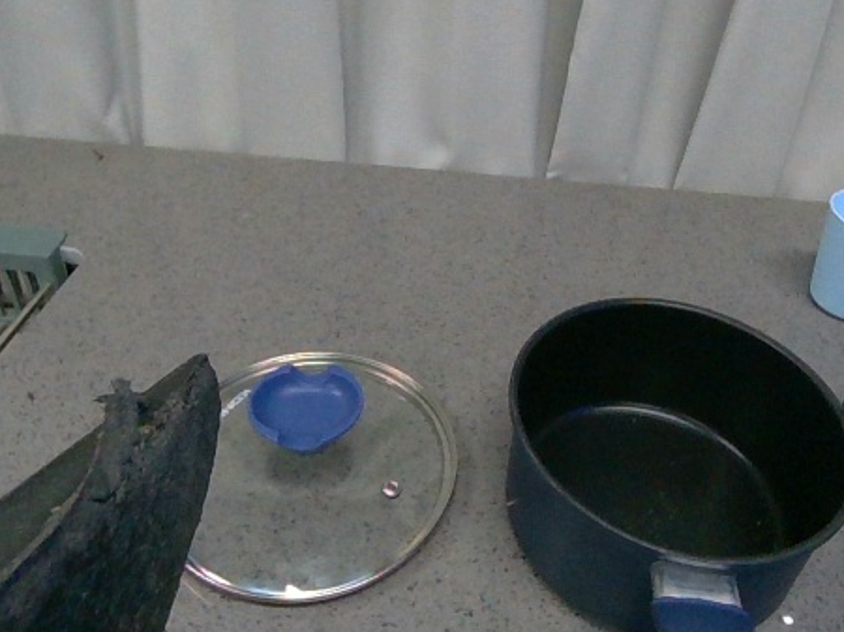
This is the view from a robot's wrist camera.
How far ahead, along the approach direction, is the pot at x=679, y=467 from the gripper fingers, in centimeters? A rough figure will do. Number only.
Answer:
23
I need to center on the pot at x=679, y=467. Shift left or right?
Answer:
right
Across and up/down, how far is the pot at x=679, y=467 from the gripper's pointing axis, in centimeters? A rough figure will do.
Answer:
12 right, 26 down
